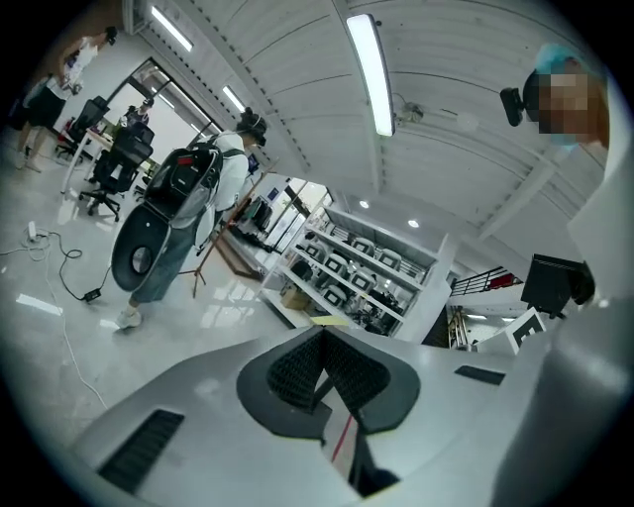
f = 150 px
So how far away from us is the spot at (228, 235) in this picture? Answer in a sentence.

The camera sees the spot at (228, 235) at a depth of 412 centimeters.

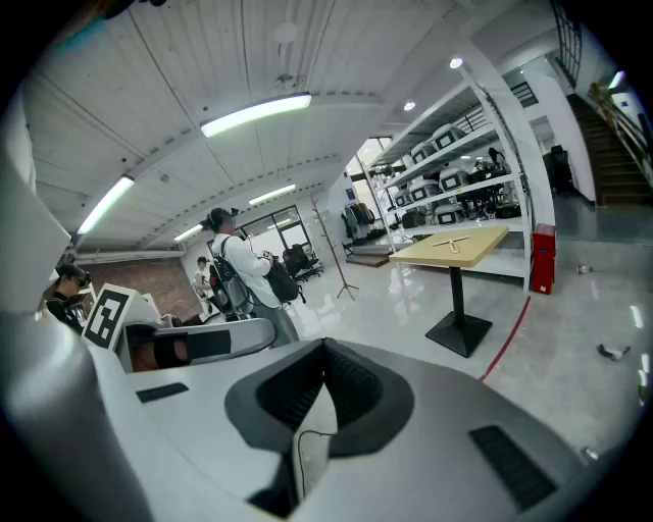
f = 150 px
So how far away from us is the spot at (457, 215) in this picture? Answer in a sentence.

The camera sees the spot at (457, 215) at a depth of 146 centimeters.

